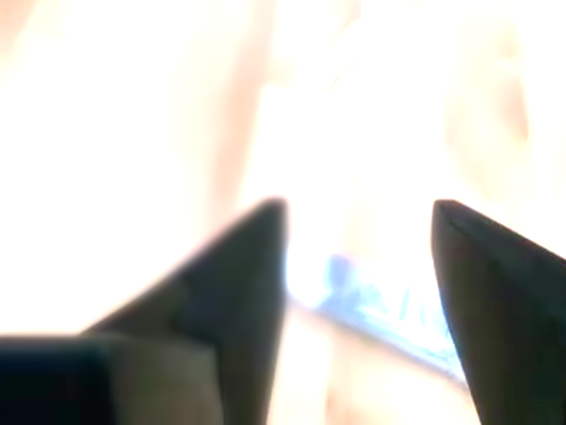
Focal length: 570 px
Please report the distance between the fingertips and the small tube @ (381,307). 4.6 in
